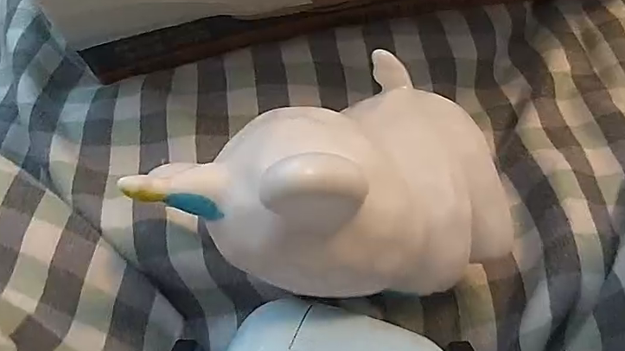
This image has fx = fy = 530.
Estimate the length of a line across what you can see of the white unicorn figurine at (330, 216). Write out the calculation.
Real size ≈ 4.0 cm
Endpoints: (276, 109), (370, 296)
Size in the image = √((370 - 276)² + (296 - 109)²) = 209 px
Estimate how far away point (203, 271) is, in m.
0.129
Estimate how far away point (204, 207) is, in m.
0.094
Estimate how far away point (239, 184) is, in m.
0.094
